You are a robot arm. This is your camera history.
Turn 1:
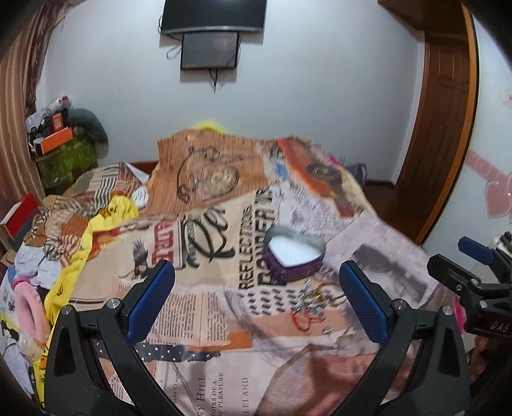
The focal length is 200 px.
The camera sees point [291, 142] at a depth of 88.3 cm.
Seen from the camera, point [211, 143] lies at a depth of 69.0 cm.
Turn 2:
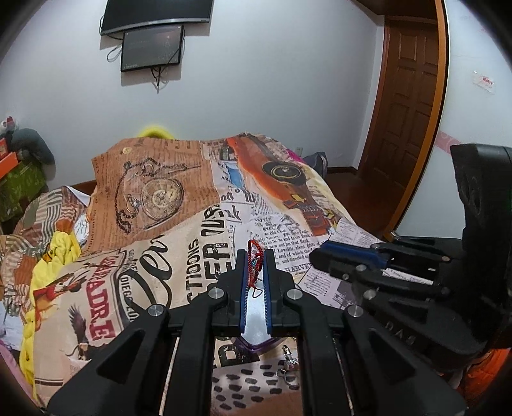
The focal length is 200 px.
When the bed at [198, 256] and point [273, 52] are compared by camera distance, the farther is point [273, 52].
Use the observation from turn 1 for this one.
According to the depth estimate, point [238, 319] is 20.1 cm from the camera.
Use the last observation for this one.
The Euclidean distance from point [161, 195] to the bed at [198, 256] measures 30.4 cm.
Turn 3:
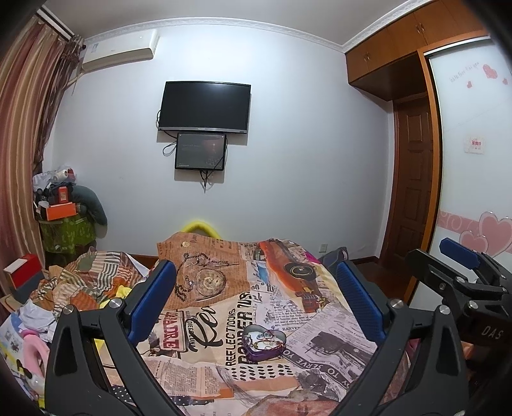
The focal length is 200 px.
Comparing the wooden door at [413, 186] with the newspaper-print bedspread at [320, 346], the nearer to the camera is the newspaper-print bedspread.
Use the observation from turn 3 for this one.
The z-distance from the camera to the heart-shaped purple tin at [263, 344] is 35.5 cm.
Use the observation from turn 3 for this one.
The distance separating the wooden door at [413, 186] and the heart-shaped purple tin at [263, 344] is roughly 211.2 cm.
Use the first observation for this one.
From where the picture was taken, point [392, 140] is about 167.9 cm away.
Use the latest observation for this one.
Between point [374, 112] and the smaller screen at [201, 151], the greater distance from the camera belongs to point [374, 112].
